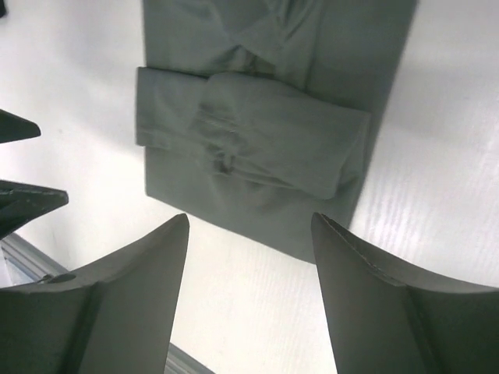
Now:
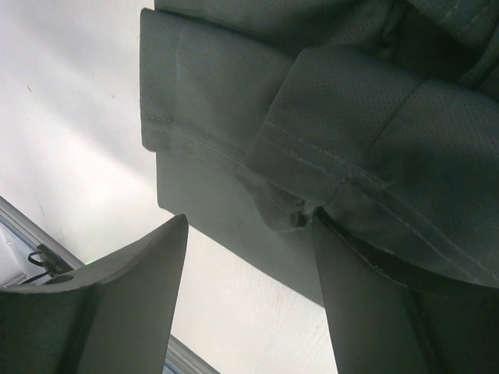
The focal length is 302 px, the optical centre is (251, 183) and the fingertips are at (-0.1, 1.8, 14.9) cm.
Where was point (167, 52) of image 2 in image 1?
[150, 87]
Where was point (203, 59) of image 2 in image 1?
[169, 89]
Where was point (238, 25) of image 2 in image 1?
[186, 70]
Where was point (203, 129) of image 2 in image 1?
[170, 129]
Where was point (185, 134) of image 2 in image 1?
[161, 134]
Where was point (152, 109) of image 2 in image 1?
[142, 120]
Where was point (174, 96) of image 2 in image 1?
[154, 111]
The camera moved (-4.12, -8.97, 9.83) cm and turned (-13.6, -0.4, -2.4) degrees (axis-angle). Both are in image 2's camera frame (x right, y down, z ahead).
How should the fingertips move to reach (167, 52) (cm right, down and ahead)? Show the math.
Same point in image 1: (150, 87)
Lens distortion: small
Without the rotation = (150, 87) rotated by (13.6, 0.4, 2.4) degrees = (147, -5)
Parallax in y = -5 - 52 = -57 px
Pixels from centre = -5 - 183 = -188 px
Depth = (focal length * move down - pixels from centre * move ahead) / parallax = (302 * (-8.97) - (-188) * 9.83) / (-57) = (-2708.94 - (-1848.04)) / (-57) = -860.9 / (-57) = 15.1 cm
Right of the camera = (x - centre x) * depth / focal length = (167 - 251) * 15.1 / 302 = -4.2 cm
Down from the camera = (y - centre y) * depth / focal length = (52 - 183) * 15.1 / 302 = -6.5 cm
Offset = (right, down, depth) - fingertips = (-4.2, -6.5, 15.1) - (-0.1, 1.8, 14.9) = (-4.1, -8.3, 0.2) cm
Is that point where the fingertips would close? no
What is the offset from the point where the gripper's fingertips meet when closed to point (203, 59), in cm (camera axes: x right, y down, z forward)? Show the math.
Same point in image 1: (169, 89)
Lens distortion: small
Without the rotation = (169, 89) rotated by (13.6, 0.4, 2.4) degrees = (168, -1)
Parallax in y = -1 - 59 = -60 px
Pixels from centre = -1 - 183 = -184 px
Depth = (focal length * move down - pixels from centre * move ahead) / parallax = (302 * (-8.97) - (-184) * 9.83) / (-60) = (-2708.94 - (-1808.72)) / (-60) = -900.22 / (-60) = 15.0 cm
Right of the camera = (x - centre x) * depth / focal length = (203 - 251) * 15.0 / 302 = -2.4 cm
Down from the camera = (y - centre y) * depth / focal length = (59 - 183) * 15.0 / 302 = -6.2 cm
Offset = (right, down, depth) - fingertips = (-2.4, -6.2, 15.0) - (-0.1, 1.8, 14.9) = (-2.3, -8.0, 0.1) cm
Is that point where the fingertips would close? no
